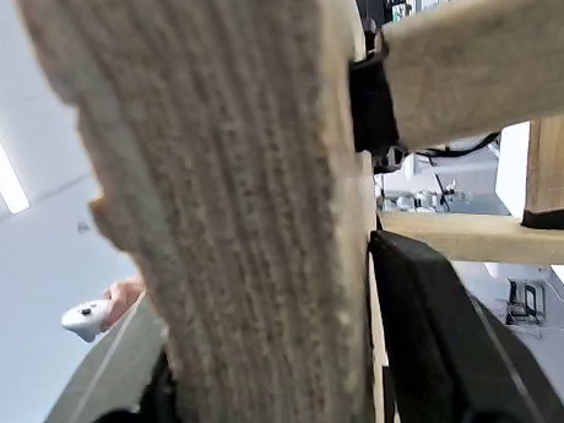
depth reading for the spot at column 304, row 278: 2 in.
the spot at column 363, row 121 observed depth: 3 in.
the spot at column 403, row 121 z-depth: 3 in.
